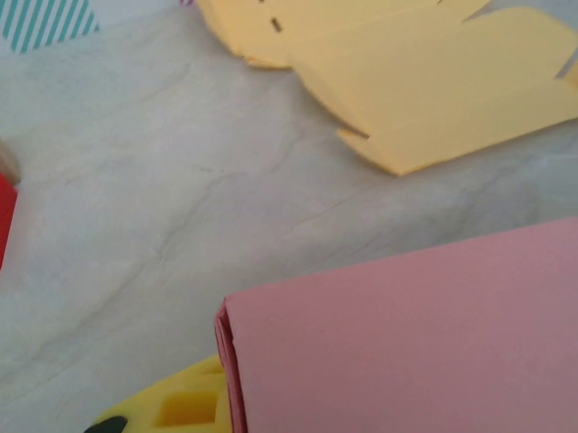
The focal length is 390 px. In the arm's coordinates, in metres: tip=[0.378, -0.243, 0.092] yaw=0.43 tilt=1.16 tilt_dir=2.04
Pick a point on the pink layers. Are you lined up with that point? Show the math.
Pink layers: pixel (401, 355)
Where the gripper would land, going straight down: (261, 374)
Error right in the image ≈ 0.022 m
Error up in the image ≈ -0.012 m, after correcting for the viewing angle (in raw pixels, the point is above the landing spot)
Image right, in the arm's axes = (cos(yaw), sin(yaw)) = (cos(0.43), sin(0.43)) = (0.909, 0.417)
Image up, in the arm's axes = (-sin(yaw), cos(yaw)) = (-0.417, 0.909)
Move = error right * image right + error up * image up = 0.022 * (0.909, 0.417) + (-0.012) * (-0.417, 0.909) = (0.025, -0.002) m
Target = tip + move = (0.378, -0.243) + (0.025, -0.002) = (0.403, -0.245) m
Distance to move = sqrt(0.025^2 + (-0.002)^2) = 0.025 m
Lined up (within 0.02 m)? 0.025 >= 0.02, so no
